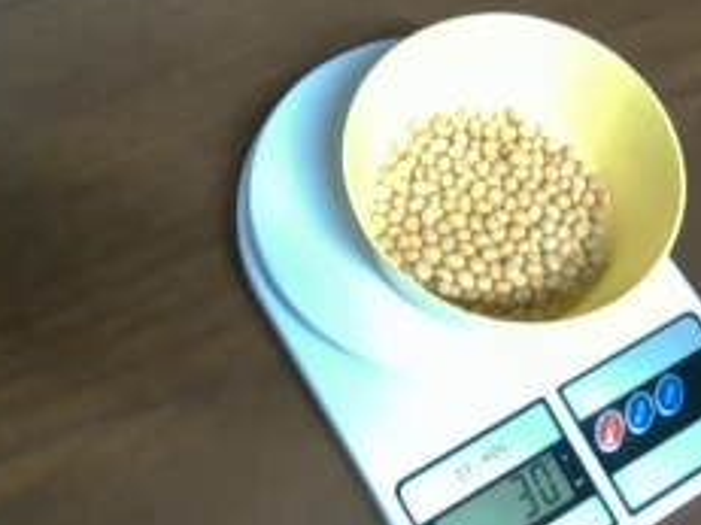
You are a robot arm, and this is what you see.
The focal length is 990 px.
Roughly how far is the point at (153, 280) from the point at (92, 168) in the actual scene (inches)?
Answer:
About 2.2 inches apart.
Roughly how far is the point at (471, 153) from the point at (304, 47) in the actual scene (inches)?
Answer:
About 4.2 inches apart.
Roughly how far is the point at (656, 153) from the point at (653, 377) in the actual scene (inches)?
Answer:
About 3.4 inches apart.
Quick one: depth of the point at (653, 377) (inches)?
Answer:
Maybe 14.8 inches.
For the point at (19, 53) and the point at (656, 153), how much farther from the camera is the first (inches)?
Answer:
Around 3.3 inches deeper.
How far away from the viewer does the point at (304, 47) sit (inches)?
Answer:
About 17.6 inches.
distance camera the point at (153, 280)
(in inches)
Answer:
15.7 inches, roughly.
